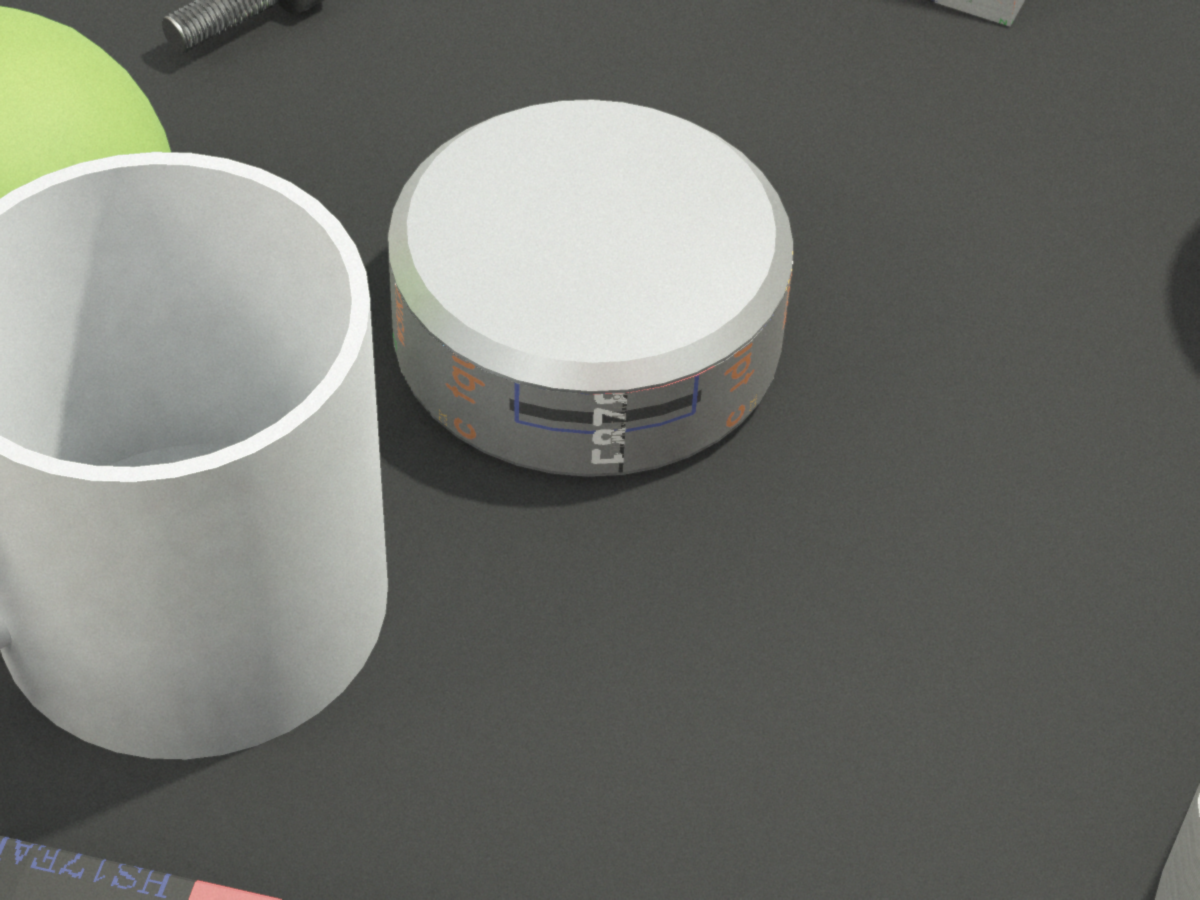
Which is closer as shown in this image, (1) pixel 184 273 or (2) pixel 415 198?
(1) pixel 184 273

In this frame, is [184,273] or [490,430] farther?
[490,430]

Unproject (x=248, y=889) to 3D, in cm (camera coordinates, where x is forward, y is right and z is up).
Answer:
(43.7, -6.4, -8.0)

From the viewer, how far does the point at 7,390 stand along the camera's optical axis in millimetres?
454

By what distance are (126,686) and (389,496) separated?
0.266 ft

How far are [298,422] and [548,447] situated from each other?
0.10 m

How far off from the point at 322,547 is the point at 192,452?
80 mm

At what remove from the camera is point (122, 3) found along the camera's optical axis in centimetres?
59.3

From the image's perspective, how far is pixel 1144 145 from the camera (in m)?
0.57

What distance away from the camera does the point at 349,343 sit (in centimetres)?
41.0

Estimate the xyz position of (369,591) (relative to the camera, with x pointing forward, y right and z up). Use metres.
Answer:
(0.457, -0.044, -0.027)

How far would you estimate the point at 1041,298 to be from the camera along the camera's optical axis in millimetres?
538

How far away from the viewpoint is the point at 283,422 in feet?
1.31

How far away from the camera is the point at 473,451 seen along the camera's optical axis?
1.655ft

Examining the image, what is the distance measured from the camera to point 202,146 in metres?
0.56

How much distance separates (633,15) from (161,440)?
177mm

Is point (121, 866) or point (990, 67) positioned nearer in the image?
point (121, 866)
